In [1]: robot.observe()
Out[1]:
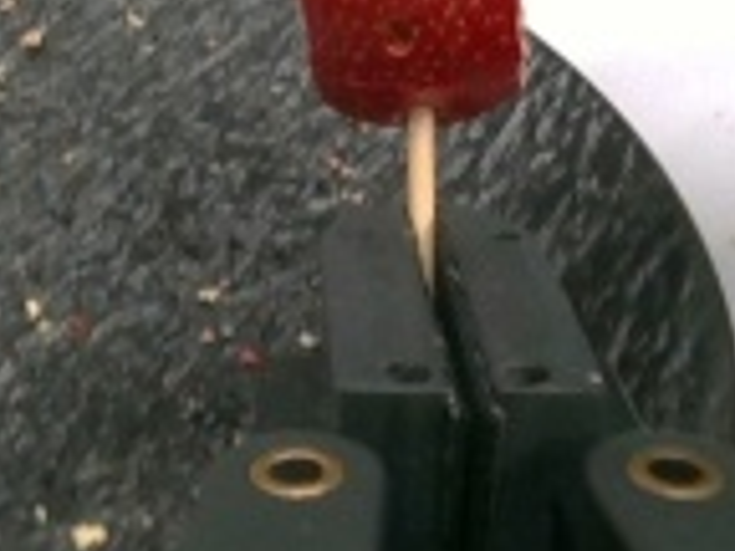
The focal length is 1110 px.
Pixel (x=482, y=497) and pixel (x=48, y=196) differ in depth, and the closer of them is pixel (x=482, y=497).
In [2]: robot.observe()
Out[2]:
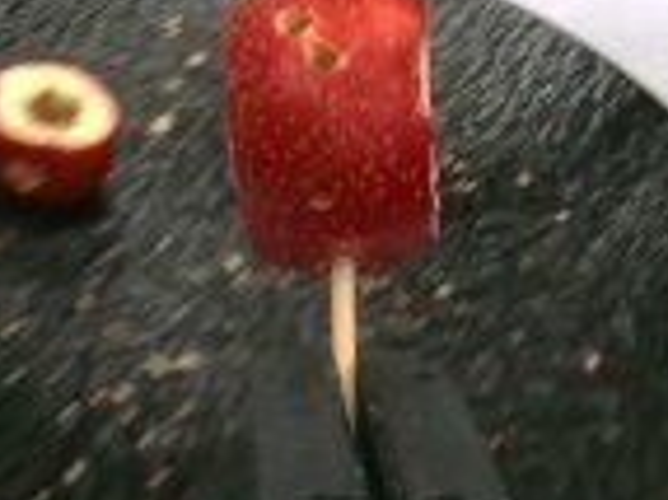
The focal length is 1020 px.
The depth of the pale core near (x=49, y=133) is 20.3 cm.
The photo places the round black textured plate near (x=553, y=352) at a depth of 21.3 cm.
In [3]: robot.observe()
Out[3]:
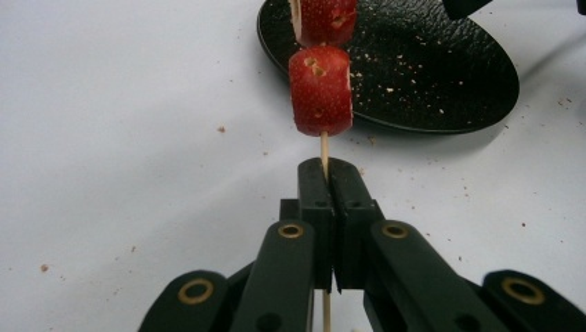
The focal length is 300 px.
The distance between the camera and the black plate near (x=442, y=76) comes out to 23.9 cm.
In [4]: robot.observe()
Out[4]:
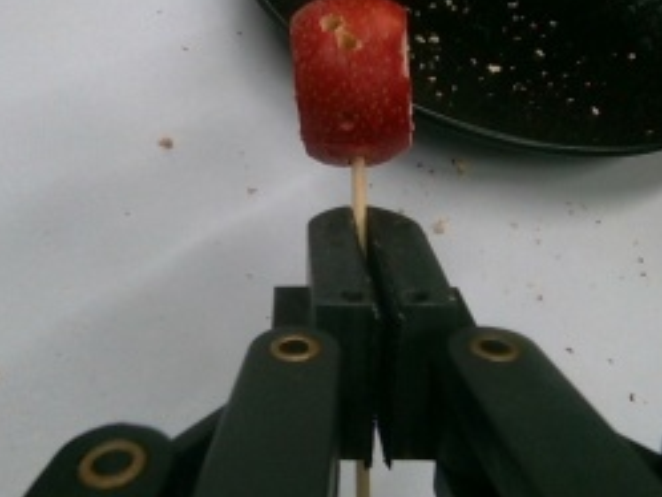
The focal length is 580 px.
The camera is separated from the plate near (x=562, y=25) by 24.4 cm.
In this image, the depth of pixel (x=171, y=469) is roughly 5.7 cm.
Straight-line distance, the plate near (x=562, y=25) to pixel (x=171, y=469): 24.7 cm.
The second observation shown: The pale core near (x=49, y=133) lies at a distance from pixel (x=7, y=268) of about 2.9 cm.
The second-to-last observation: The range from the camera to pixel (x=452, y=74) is 24.2 cm.
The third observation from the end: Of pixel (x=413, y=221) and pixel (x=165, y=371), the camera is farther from pixel (x=165, y=371).
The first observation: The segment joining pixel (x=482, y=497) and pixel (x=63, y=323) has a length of 11.7 cm.
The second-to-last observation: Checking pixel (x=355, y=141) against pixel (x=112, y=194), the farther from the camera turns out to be pixel (x=355, y=141).
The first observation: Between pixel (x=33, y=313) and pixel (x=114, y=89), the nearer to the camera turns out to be pixel (x=33, y=313).
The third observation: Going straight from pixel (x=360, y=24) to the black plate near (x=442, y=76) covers 8.9 cm.
